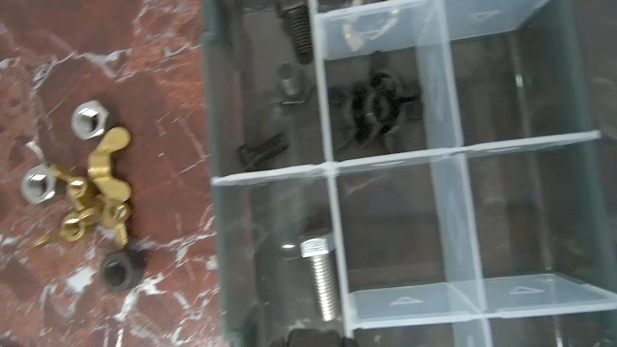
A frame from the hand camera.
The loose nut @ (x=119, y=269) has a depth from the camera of 22.3 centimetres.
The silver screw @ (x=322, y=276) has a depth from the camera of 19.8 centimetres.
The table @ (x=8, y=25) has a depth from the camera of 25.2 centimetres.
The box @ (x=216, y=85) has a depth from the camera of 18.9 centimetres.
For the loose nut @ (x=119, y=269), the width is 2.5 centimetres.
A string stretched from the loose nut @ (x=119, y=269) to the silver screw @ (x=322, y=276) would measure 13.9 centimetres.
